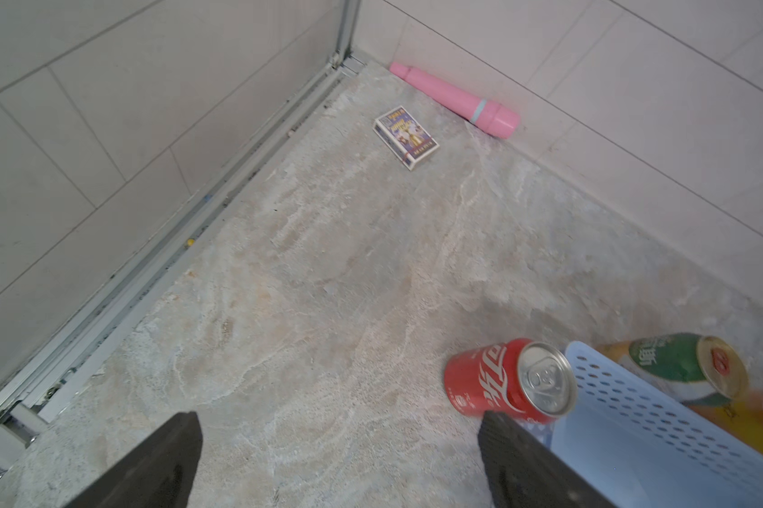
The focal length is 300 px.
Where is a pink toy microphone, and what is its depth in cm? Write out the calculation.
Position in the image: (497, 120)
Opposite edges: (394, 62), (514, 130)
Size in the image = sqrt((514 - 394)^2 + (130 - 62)^2) = 138 px
Physical size ≈ 22.8 cm
Distance from the camera = focal length * physical size / size in the image = 300 * 22.8 / 138 = 49.6 cm
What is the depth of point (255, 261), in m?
0.34
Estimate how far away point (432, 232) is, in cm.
41.0
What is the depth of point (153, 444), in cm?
7.6
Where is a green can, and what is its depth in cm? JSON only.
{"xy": [690, 364], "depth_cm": 28.7}
